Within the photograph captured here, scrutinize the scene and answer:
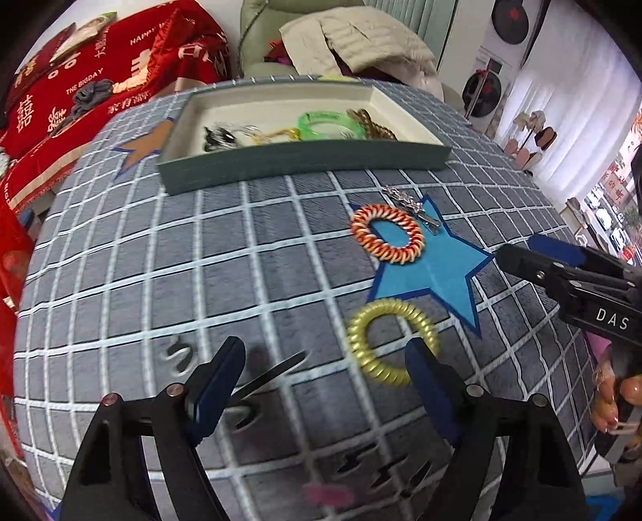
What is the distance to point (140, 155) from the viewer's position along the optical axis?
0.699 ft

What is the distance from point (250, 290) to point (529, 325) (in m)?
0.223

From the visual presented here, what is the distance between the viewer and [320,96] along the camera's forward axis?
31.6cm

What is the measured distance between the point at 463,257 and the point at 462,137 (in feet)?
0.967

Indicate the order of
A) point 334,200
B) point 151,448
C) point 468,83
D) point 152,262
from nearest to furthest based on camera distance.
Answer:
point 151,448 < point 152,262 < point 334,200 < point 468,83

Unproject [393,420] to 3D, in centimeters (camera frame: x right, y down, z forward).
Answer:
(3.8, 8.0, 11.4)

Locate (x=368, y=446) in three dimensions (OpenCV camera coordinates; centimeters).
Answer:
(2.3, 9.1, 10.6)

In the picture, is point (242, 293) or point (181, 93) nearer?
point (242, 293)

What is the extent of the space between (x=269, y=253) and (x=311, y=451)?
12.3 cm

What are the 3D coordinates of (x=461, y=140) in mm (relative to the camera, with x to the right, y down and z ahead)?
(229, -224, 322)

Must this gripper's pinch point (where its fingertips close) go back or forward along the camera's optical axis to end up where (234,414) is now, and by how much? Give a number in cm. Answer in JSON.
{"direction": "back", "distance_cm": 2.3}

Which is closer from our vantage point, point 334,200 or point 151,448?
point 151,448

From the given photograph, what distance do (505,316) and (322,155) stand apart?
0.203 metres

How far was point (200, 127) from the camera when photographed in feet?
0.800

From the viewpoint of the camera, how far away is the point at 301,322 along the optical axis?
0.457 ft

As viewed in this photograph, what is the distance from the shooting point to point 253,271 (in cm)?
15.2

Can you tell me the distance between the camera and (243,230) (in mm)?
168

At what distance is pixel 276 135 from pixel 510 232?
0.279 meters

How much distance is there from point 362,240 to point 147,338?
15.4 cm

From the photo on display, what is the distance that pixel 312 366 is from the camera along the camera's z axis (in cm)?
12.7

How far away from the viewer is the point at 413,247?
16.7cm

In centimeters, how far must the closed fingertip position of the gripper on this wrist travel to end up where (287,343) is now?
2.0

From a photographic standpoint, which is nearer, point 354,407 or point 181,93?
point 354,407

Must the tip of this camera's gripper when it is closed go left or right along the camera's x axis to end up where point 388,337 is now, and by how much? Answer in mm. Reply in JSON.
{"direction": "right", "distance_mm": 39}

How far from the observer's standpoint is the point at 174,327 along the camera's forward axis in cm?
12.6

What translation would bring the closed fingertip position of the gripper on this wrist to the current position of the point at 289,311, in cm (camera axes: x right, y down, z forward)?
(-1.9, -1.3, 1.1)

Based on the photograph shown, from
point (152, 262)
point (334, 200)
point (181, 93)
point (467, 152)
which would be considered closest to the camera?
point (152, 262)
